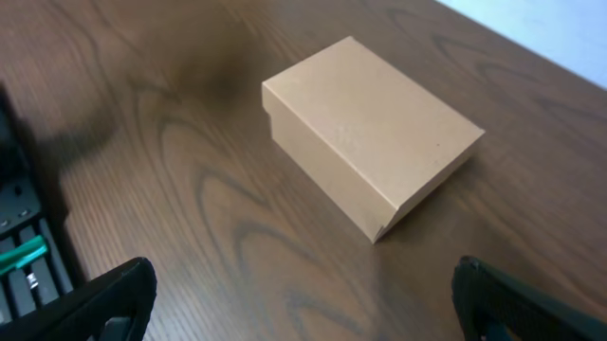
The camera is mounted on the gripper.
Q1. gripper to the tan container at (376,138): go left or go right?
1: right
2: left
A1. 1: right

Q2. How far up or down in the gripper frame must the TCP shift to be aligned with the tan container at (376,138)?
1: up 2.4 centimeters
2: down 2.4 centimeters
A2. 2: down 2.4 centimeters

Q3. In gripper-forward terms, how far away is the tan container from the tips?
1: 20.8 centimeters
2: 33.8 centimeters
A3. 1: 20.8 centimeters

